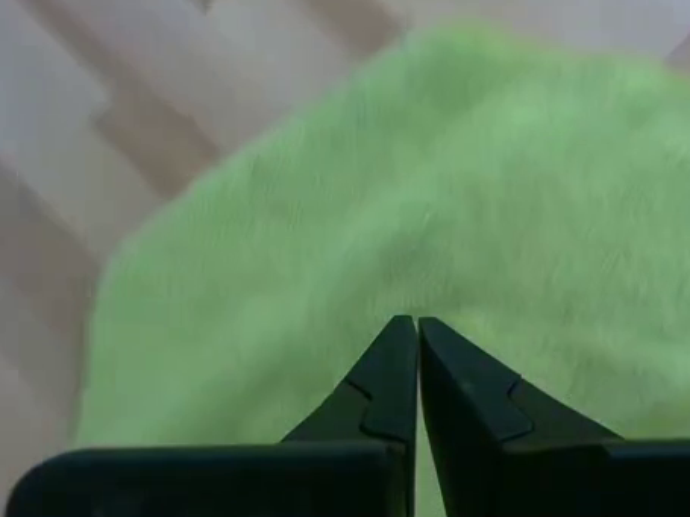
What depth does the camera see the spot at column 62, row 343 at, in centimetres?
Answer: 17 cm
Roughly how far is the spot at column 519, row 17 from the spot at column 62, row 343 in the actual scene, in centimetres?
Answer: 19 cm
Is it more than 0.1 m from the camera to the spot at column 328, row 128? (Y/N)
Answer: Y
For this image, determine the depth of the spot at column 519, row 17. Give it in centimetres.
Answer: 16 cm
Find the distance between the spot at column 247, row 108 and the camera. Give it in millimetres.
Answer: 172 mm
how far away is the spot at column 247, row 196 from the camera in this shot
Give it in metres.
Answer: 0.16 m
